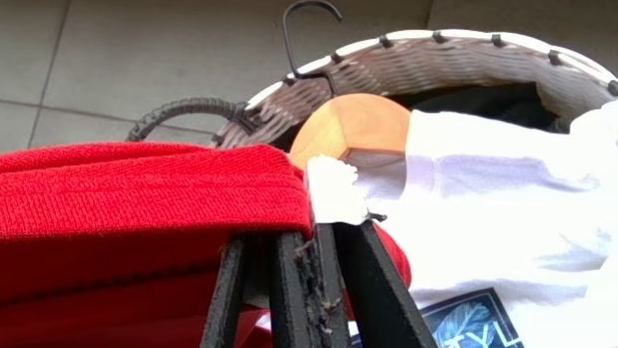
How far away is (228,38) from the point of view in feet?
3.110

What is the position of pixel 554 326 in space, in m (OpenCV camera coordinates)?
(0.146, 0.092, 0.401)

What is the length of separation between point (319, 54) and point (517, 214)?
50.7cm

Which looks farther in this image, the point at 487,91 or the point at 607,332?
the point at 487,91

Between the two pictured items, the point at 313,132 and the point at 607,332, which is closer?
the point at 607,332

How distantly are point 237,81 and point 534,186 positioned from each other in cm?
57.5

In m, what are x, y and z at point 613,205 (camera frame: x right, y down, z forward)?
(0.176, 0.019, 0.396)

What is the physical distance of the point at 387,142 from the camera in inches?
17.68

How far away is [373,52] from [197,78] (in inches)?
20.10

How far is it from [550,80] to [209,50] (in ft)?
1.941

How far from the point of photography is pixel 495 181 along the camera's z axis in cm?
43.4

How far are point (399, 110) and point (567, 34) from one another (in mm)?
422

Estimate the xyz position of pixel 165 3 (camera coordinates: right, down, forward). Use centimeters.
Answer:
(-22.5, -26.6, 100.4)

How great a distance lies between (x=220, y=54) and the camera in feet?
3.104

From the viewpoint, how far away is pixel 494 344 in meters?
0.413

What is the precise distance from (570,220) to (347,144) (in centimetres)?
14.8

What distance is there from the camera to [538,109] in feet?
1.636

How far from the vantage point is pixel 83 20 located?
105.8 centimetres

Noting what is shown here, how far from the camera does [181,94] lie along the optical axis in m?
0.954

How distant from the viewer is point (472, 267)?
0.419 metres
